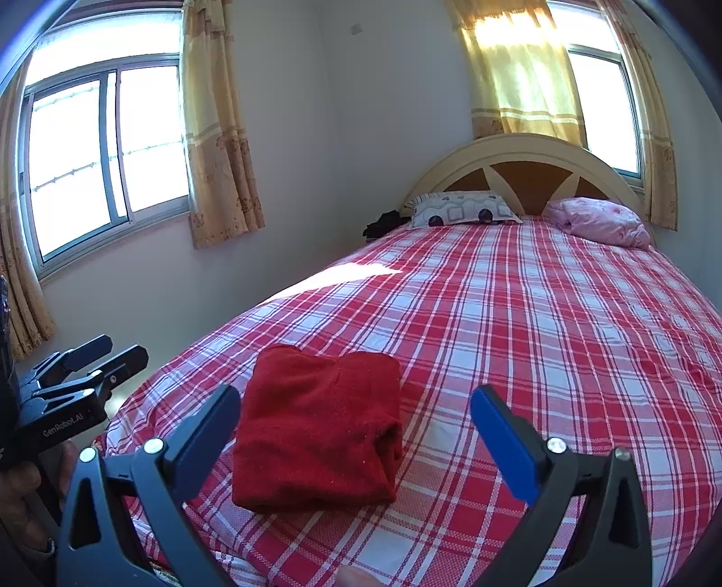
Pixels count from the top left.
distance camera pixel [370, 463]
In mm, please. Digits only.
235
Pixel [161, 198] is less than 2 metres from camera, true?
Yes
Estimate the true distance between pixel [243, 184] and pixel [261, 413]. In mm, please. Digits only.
1312
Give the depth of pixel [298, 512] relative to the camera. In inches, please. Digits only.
9.2
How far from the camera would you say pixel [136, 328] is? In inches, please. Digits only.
41.2
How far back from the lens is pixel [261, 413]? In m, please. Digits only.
0.312
